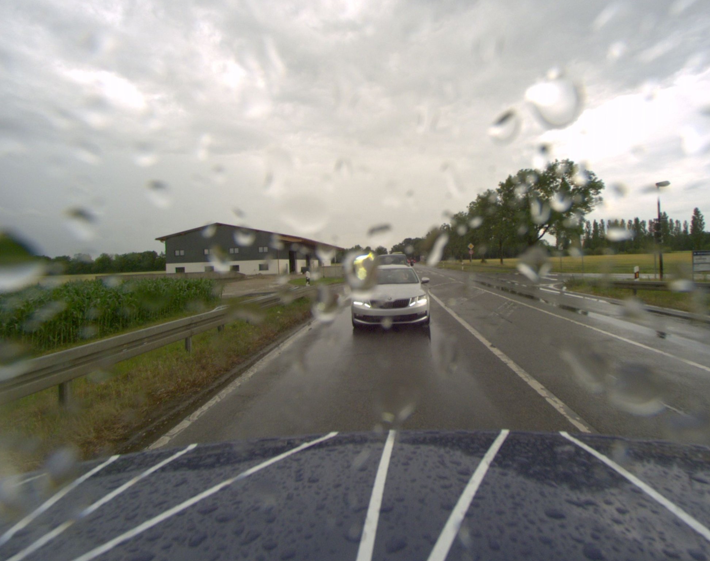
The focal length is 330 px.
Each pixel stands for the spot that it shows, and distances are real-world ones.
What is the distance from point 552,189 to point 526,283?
24.1 meters

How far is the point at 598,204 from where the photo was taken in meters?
34.8

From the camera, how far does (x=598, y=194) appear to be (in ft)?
114

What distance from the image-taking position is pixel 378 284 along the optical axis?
901 cm

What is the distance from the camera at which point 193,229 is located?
225 ft

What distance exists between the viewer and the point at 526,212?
112 ft

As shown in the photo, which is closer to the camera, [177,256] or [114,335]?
[114,335]

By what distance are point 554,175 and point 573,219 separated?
7.36 m

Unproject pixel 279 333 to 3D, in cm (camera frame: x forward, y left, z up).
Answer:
(782, 164, -117)

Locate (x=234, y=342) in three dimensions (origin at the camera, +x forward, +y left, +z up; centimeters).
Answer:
(691, 228, -120)

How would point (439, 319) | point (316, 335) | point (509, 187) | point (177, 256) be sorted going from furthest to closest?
point (177, 256) → point (509, 187) → point (439, 319) → point (316, 335)

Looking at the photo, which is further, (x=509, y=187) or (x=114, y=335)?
(x=509, y=187)

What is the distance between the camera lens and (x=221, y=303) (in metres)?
19.4

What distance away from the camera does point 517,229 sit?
35.4 meters

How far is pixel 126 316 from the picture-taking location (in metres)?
13.9

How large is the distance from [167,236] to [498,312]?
2873 inches

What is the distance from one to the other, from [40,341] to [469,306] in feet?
42.6

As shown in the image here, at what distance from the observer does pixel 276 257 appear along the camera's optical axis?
67.5m

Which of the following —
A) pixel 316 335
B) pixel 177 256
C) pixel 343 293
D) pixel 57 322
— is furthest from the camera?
pixel 177 256

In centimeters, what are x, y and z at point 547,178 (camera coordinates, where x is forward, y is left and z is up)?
(3553, -2233, 1181)

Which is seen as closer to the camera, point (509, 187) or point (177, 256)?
point (509, 187)

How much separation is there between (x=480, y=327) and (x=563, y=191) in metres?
35.9

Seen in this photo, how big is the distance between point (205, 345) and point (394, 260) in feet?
45.4
